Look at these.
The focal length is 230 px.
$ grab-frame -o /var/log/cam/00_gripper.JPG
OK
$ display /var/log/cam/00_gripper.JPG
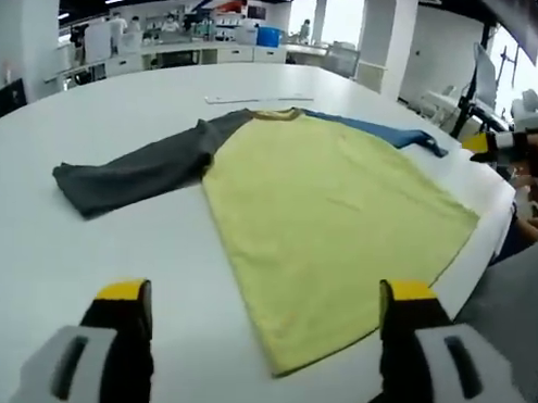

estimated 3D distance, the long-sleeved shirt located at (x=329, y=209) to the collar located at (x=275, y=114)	11 inches.
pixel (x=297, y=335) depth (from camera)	6 inches.
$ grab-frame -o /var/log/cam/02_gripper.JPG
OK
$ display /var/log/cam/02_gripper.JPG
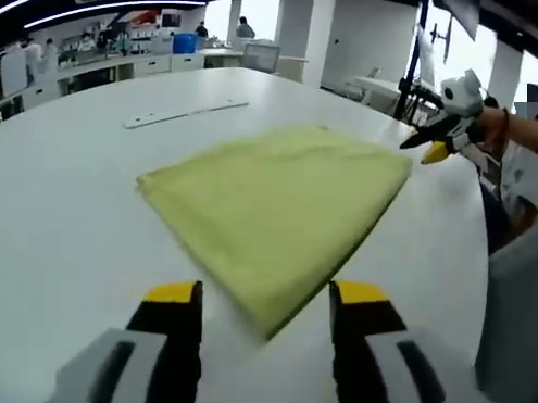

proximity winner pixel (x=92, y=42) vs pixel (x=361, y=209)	Pixel (x=361, y=209).
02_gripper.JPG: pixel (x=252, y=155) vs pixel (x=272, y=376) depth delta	8 inches.
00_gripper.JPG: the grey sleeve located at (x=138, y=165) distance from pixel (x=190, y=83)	20 inches.
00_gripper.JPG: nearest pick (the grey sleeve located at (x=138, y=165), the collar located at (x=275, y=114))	The grey sleeve.
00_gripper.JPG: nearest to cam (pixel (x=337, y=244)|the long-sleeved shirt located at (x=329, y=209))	Pixel (x=337, y=244).
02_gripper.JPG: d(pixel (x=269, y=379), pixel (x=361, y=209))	8 inches.
